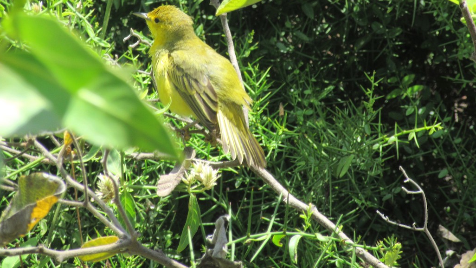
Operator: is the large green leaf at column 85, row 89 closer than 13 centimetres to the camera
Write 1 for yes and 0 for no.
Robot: 0
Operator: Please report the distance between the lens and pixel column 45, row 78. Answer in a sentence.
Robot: I'd estimate 26.8 centimetres.
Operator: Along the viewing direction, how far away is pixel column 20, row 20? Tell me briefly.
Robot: Roughly 26.6 centimetres.
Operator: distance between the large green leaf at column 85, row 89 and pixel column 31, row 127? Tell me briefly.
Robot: 2.0 centimetres
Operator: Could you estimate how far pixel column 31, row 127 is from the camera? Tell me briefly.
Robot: Maybe 26.8 centimetres.
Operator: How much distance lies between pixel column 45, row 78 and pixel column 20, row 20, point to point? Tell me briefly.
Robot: Best guess: 1.9 centimetres.
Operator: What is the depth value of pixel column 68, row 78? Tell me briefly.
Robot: 26.7 centimetres, roughly.
